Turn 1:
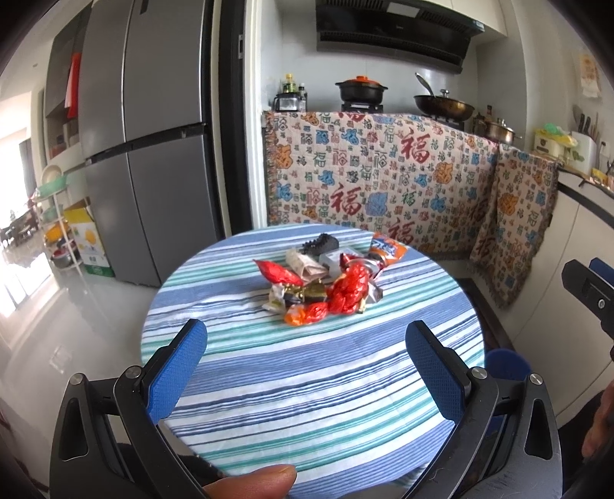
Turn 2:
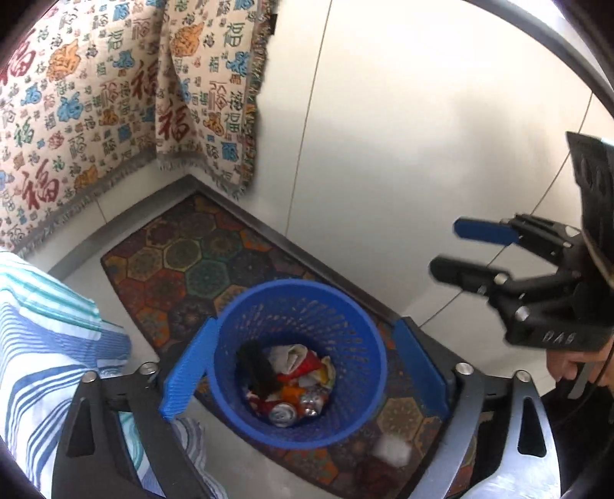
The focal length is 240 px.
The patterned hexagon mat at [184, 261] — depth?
25.6 in
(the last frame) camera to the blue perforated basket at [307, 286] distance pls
15.2 in
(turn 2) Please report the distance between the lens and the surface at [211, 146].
19.8 in
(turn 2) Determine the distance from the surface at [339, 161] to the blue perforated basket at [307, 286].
9.1 in
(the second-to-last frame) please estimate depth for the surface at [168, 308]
15.8 in
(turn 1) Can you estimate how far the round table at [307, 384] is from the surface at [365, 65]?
59.7 in
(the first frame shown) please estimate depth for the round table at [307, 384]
11.4 in
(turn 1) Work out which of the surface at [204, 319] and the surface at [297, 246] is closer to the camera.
The surface at [204, 319]
